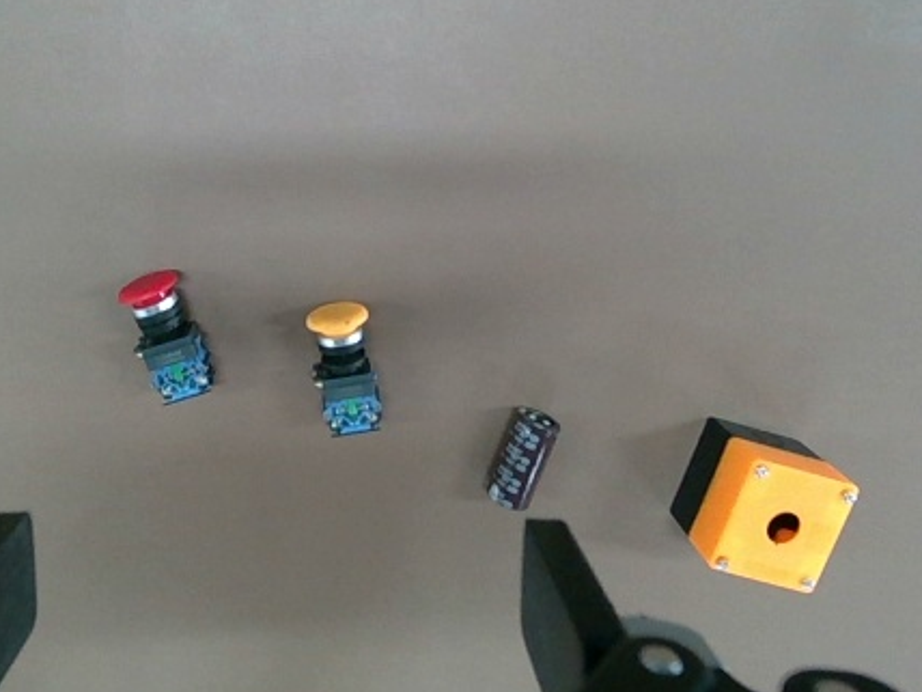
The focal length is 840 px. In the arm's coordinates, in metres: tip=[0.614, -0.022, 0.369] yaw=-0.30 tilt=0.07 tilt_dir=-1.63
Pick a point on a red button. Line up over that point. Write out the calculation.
Red button: pixel (151, 287)
Going straight down, the gripper lands at: (308, 225)
Error right in the image ≈ -0.097 m
Error up in the image ≈ -0.033 m
Image right, in the arm's axes = (cos(yaw), sin(yaw)) = (cos(-0.30), sin(-0.30)) = (0.955, -0.296)
Image up, in the arm's axes = (-sin(yaw), cos(yaw)) = (0.296, 0.955)
Move = error right · image right + error up · image up = -0.097 · (0.955, -0.296) + (-0.033) · (0.296, 0.955) = (-0.102, -0.003) m
Target = tip + move = (0.614, -0.022) + (-0.102, -0.003) = (0.512, -0.025) m
Distance to move = √((-0.102)² + (-0.003)²) = 0.102 m
Lined up already (within 0.02 m)? 0.102 ≥ 0.02, so no
